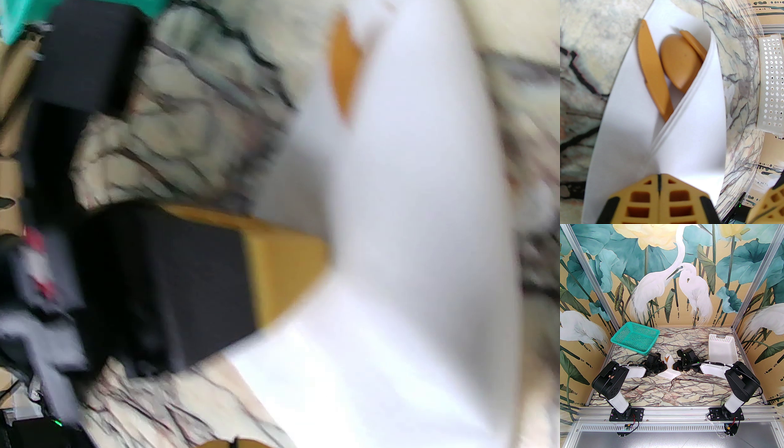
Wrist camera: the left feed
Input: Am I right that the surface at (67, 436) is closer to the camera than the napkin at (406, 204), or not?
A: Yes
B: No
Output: B
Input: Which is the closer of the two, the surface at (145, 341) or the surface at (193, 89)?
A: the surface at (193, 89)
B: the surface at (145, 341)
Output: B
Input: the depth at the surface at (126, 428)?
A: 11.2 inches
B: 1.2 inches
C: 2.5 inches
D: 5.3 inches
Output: A
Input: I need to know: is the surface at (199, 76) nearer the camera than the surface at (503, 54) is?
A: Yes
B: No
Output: B
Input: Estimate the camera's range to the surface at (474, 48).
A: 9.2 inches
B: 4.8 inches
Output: B
